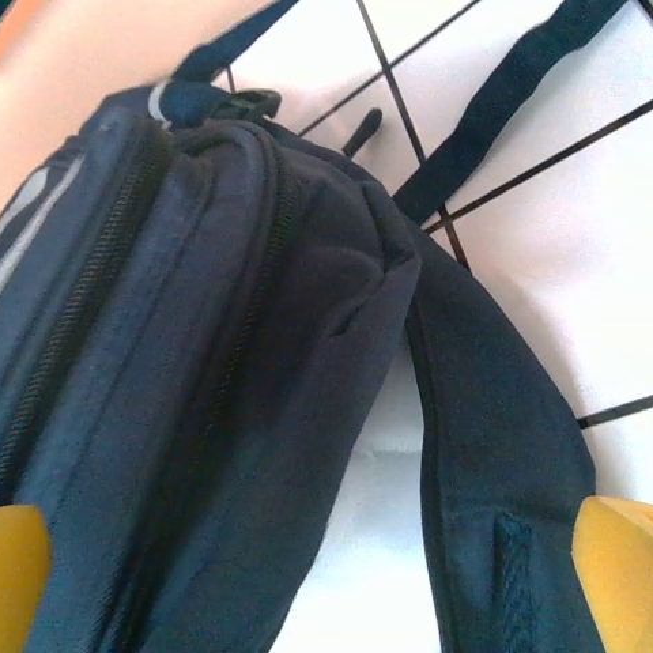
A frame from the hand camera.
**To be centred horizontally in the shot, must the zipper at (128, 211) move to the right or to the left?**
Right.

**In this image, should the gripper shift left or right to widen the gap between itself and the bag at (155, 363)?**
Right.

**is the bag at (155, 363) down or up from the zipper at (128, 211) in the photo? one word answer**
Down.

